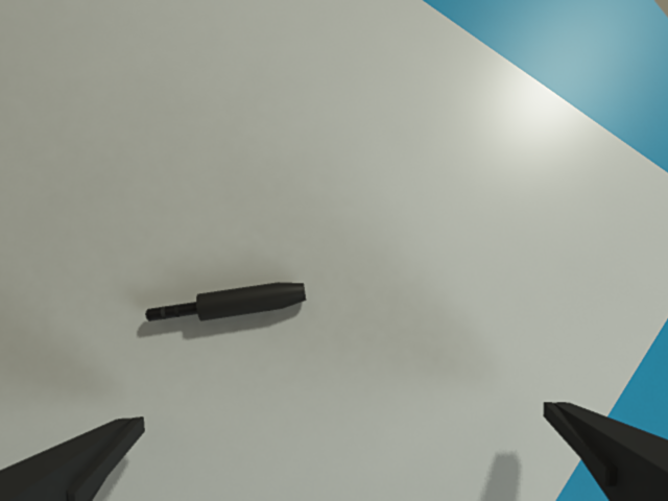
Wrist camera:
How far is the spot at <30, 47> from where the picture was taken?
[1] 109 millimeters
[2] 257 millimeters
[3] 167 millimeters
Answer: [3]
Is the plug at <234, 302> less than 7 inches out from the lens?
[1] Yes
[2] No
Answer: [1]
